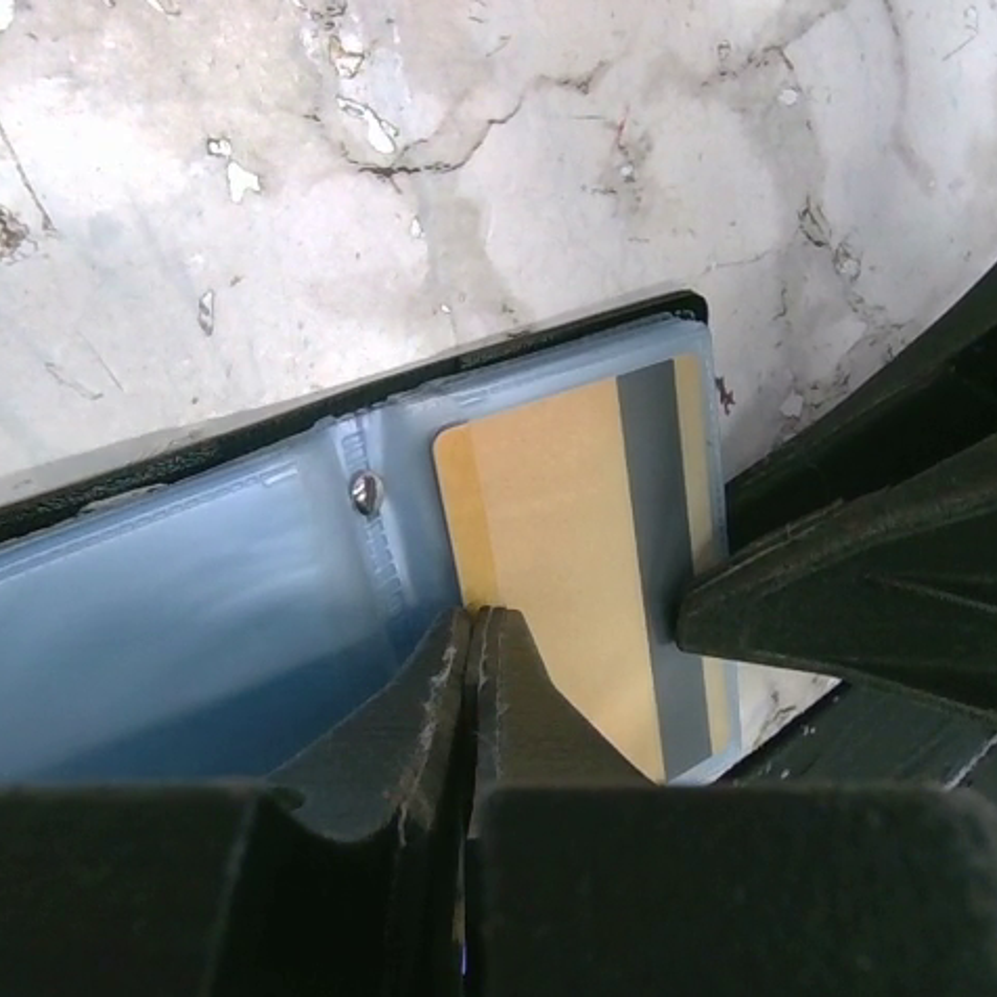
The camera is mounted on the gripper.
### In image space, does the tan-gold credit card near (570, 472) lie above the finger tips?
yes

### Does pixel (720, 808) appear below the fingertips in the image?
yes

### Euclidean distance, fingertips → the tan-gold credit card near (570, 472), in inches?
approximately 1.2 inches

